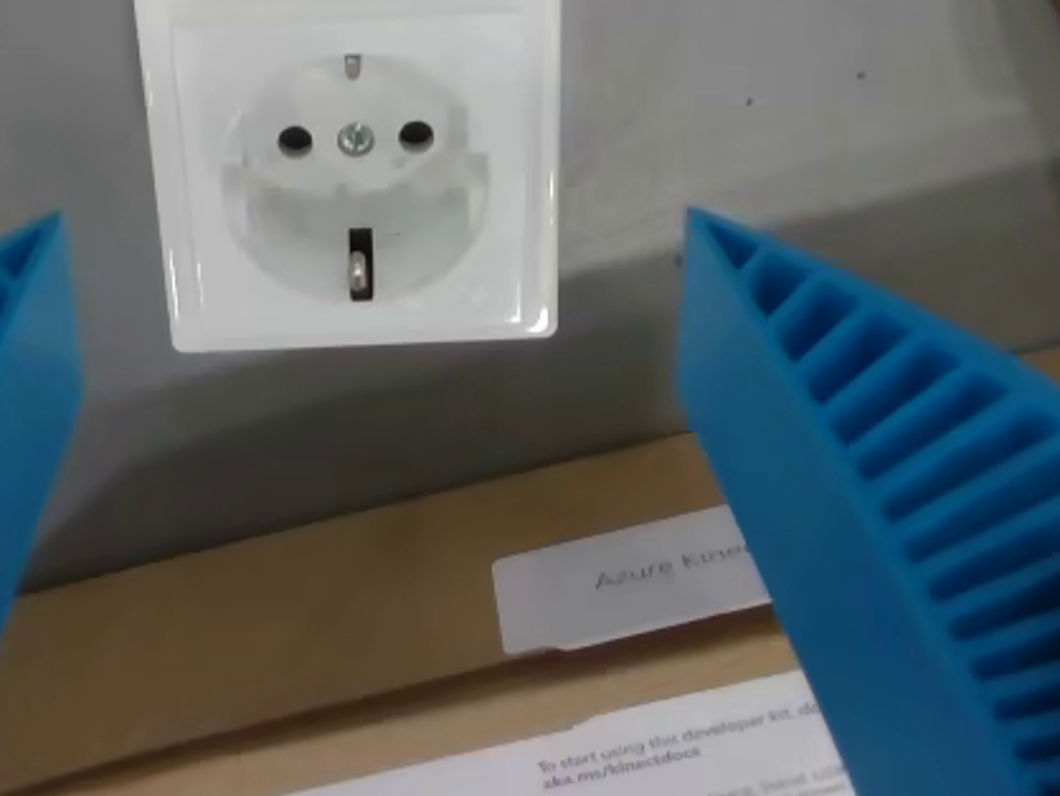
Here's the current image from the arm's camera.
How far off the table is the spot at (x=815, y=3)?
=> around 0.0 centimetres
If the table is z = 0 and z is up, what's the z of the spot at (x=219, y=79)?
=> around 4.8 centimetres
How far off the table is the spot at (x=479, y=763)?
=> around 6.1 centimetres
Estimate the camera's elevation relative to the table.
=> around 25.3 centimetres
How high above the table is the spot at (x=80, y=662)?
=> around 2.9 centimetres
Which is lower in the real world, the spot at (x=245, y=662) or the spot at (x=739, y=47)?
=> the spot at (x=739, y=47)
